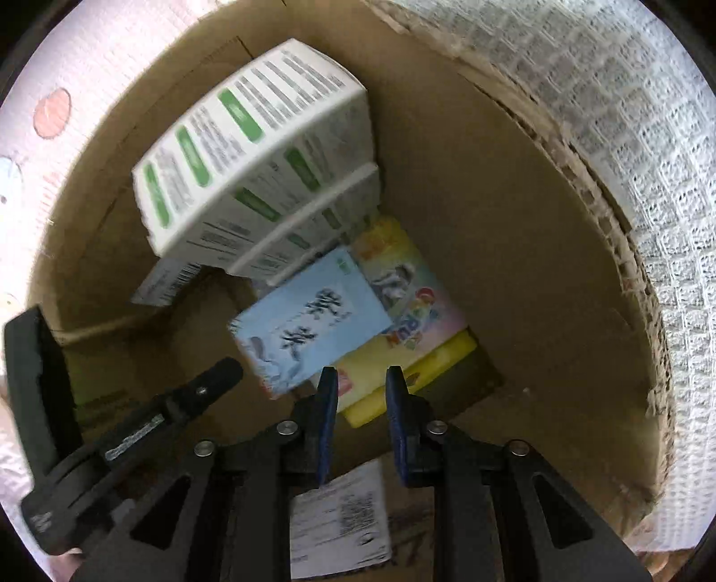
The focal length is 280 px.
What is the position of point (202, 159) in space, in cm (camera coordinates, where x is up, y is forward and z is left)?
(6.2, 9.5, 6.8)

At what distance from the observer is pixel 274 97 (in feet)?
0.296

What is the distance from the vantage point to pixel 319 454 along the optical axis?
0.222ft

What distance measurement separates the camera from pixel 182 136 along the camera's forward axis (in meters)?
0.096

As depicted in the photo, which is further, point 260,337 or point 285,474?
point 260,337

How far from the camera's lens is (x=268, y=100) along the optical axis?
9.1 centimetres

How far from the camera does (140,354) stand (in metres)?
0.227

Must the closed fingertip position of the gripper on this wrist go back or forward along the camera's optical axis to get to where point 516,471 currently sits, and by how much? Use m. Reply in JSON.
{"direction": "back", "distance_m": 0.078}

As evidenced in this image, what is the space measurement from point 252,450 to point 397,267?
0.603 ft

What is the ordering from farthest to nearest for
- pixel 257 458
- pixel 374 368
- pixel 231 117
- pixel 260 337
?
pixel 374 368 > pixel 260 337 > pixel 231 117 > pixel 257 458

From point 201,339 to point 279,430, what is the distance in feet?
0.808

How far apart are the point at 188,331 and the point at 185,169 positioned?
0.749 feet

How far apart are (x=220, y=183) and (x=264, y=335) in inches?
3.77

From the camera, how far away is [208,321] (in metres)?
0.265

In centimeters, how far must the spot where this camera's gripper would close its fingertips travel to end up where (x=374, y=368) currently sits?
8.9

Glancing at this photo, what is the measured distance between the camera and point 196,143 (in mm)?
95

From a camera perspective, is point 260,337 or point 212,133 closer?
point 212,133

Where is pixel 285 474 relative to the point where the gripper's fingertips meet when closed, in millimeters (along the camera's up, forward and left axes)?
(-10, -68, 21)

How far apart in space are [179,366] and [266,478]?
292 millimetres

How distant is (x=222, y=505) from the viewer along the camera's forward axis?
52mm

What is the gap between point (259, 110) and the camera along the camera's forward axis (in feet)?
0.299

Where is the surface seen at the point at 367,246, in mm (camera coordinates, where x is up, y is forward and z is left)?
(45, 226, -8)

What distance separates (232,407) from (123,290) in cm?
17.5

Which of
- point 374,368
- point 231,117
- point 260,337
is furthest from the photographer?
point 374,368

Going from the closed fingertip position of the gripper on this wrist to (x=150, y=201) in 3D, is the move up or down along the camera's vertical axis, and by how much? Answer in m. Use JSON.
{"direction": "up", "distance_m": 0.084}

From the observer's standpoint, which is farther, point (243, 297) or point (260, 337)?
point (243, 297)

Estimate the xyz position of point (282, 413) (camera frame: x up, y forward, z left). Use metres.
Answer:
(-0.122, 0.270, 0.082)
